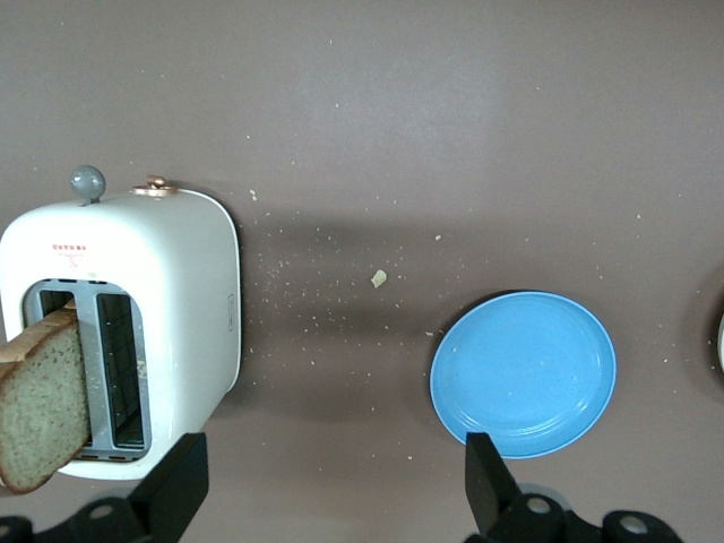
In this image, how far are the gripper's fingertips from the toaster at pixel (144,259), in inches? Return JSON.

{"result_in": 8}

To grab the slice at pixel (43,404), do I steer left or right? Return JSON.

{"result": "left"}

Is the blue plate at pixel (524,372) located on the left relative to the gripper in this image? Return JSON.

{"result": false}

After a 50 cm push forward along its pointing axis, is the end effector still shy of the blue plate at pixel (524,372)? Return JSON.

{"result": false}

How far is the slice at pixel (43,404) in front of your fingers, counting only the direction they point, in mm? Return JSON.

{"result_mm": 126}

